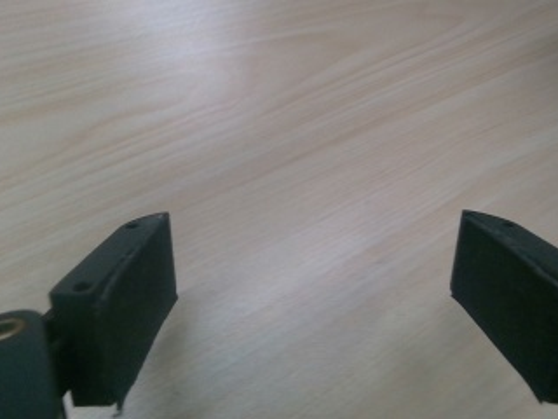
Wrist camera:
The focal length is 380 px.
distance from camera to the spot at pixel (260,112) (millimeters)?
172
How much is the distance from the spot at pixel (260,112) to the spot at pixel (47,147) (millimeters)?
89
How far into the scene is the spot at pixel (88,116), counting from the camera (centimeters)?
15.9
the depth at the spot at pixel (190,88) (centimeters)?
17.5
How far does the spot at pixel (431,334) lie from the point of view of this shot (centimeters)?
12.6
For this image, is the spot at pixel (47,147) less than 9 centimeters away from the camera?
No
